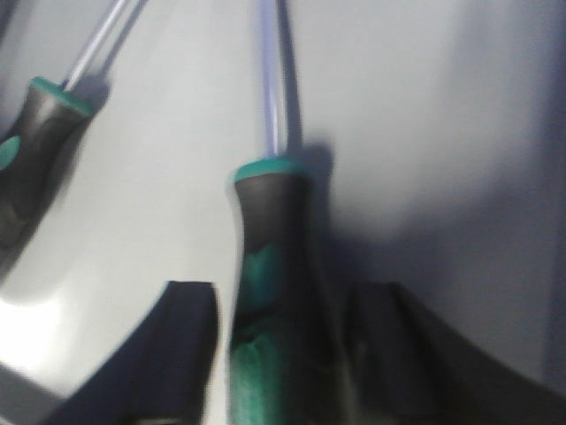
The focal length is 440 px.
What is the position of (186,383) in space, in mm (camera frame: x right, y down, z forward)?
(-15, 30, 71)

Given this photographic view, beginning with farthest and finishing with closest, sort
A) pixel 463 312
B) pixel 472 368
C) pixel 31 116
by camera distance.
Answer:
pixel 31 116 > pixel 463 312 > pixel 472 368

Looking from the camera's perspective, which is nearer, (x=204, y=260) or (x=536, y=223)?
(x=536, y=223)

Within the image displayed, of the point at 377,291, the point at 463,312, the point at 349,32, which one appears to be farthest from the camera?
the point at 349,32

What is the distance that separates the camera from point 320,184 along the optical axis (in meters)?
0.14

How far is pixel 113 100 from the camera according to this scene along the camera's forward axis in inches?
7.64

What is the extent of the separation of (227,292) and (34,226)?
0.10m

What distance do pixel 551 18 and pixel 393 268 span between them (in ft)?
0.28

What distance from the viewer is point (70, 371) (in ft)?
0.57

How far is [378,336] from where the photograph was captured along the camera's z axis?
0.09 metres

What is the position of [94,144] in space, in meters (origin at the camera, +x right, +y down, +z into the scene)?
(-0.082, -0.023, 0.193)

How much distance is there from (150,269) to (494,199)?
0.12m

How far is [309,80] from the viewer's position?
0.509 ft

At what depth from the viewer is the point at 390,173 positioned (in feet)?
0.44

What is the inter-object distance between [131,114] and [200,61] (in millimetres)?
38

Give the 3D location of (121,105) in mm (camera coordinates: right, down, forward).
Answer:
(-70, -40, 192)

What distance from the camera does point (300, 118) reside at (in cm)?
15.3

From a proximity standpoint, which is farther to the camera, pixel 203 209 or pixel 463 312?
pixel 203 209

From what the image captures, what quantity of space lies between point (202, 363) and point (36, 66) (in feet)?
0.67

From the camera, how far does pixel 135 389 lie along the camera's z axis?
0.07 metres

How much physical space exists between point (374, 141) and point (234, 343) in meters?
0.08

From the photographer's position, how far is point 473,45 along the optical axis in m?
0.13
